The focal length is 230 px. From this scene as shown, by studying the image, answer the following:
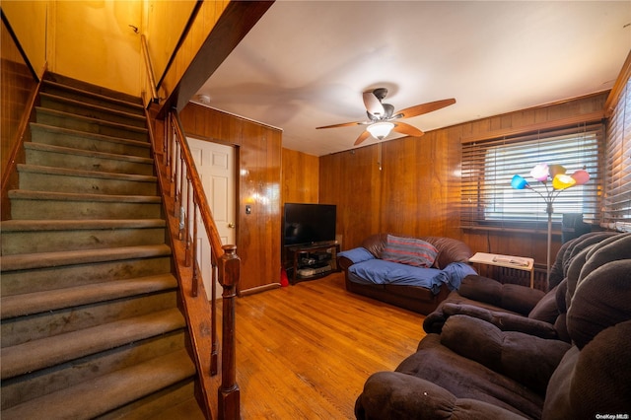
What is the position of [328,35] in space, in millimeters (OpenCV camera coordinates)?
(99, -1298, 1700)

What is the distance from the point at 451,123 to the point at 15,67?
4444 mm

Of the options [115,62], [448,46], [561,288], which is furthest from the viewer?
[115,62]

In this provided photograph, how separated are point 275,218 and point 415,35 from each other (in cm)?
288

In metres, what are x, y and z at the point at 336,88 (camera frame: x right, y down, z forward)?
(0.22, -1.28, 2.40)

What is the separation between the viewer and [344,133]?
3.75 m

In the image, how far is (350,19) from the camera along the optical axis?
5.12 feet

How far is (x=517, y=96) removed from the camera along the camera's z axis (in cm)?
250

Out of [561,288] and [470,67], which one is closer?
[561,288]

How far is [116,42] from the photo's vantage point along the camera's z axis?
10.3 feet

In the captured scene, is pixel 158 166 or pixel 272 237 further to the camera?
pixel 272 237

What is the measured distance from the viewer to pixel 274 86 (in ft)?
7.87

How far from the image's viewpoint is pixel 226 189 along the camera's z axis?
3.25 meters

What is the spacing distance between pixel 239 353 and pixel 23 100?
263 centimetres

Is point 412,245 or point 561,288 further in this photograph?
point 412,245

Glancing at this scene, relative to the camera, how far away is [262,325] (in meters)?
2.49

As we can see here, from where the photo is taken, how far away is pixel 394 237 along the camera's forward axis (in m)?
3.73

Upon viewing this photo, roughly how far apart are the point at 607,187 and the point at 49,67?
615 centimetres

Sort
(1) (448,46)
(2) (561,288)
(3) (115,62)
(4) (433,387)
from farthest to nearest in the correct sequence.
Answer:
(3) (115,62) > (1) (448,46) > (2) (561,288) > (4) (433,387)

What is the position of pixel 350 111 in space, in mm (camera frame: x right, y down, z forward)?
(454, -1272, 2973)

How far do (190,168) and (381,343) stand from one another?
2.23 m

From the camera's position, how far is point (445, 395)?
0.79m

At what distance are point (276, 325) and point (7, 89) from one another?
277 centimetres
